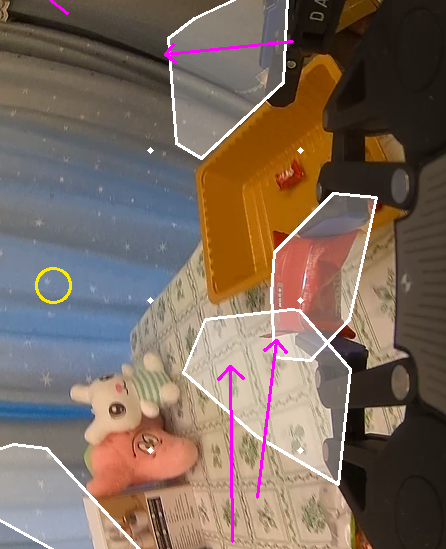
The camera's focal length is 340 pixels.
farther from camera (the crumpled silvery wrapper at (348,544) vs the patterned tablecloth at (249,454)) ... the patterned tablecloth
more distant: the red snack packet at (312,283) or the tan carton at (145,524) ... the tan carton
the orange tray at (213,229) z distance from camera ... 0.457 m
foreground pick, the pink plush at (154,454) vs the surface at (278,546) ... the surface at (278,546)
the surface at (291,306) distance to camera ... 0.144 m
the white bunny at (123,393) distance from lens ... 0.535 m
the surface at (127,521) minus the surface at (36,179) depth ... -0.398 m
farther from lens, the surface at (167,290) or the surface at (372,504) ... the surface at (167,290)
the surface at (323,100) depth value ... 0.354 m
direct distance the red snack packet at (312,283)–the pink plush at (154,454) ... 0.506 m
